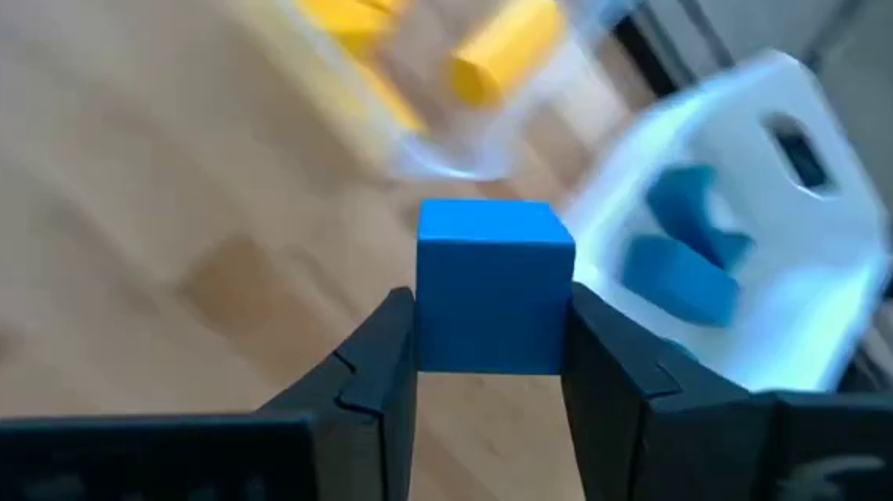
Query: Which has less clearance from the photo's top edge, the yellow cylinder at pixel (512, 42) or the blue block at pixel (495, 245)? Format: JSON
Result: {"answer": "the yellow cylinder"}
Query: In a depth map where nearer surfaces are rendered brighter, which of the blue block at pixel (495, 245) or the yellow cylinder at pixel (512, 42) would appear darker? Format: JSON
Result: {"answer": "the yellow cylinder"}
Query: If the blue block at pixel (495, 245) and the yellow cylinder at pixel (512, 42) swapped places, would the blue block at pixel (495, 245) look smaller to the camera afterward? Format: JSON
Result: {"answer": "yes"}
